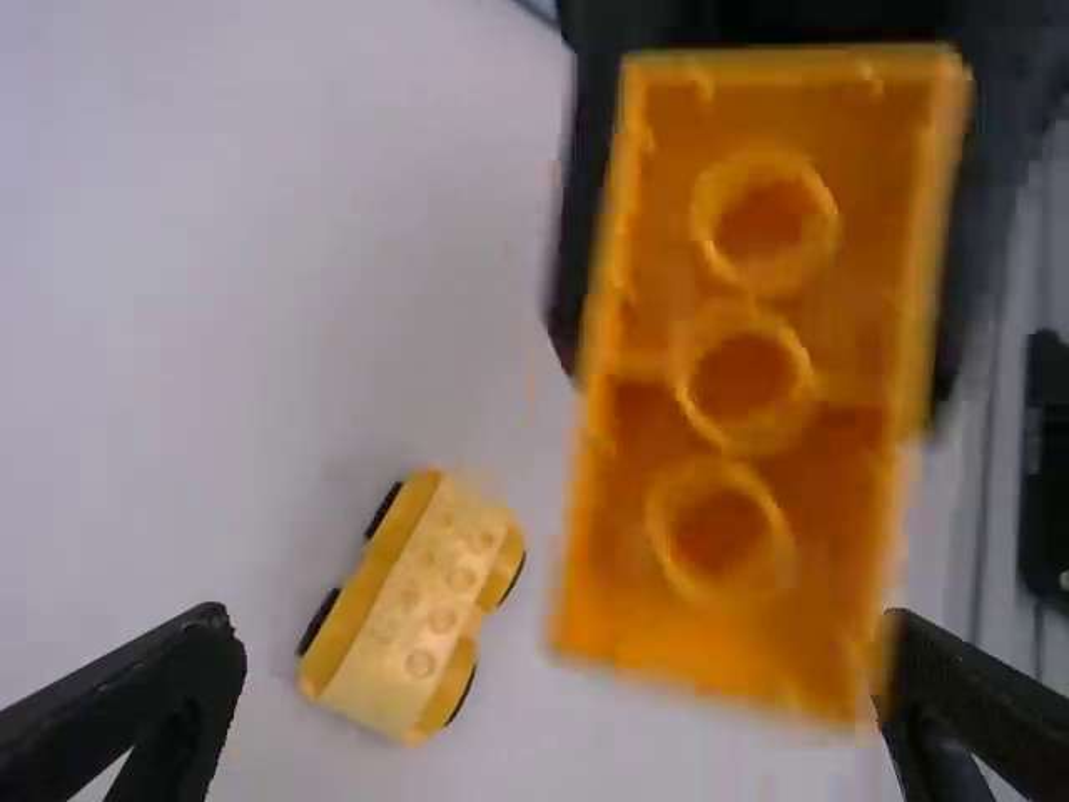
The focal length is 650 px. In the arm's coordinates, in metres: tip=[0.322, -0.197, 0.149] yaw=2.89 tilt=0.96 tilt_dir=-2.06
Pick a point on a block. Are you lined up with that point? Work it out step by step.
Block: pixel (735, 403)
Spot straight below the gripper: (552, 644)
Gap right in the image: about 0.007 m
Gap up in the image: about 0.020 m
Image right, in the arm's axes = (cos(yaw), sin(yaw)) = (cos(2.89), sin(2.89)) = (-0.969, 0.249)
Image up, in the arm's axes = (-sin(yaw), cos(yaw)) = (-0.249, -0.969)
Move = gap right * image right + gap up * image up = 0.007 * (-0.969, 0.249) + 0.020 * (-0.249, -0.969) = (-0.012, -0.018) m
Target = tip + move = (0.322, -0.197) + (-0.012, -0.018) = (0.310, -0.215) m
Length of the move = sqrt((-0.012)^2 + (-0.018)^2) = 0.022 m
Lined up (within 0.02 m)? 0.022 >= 0.02, so no
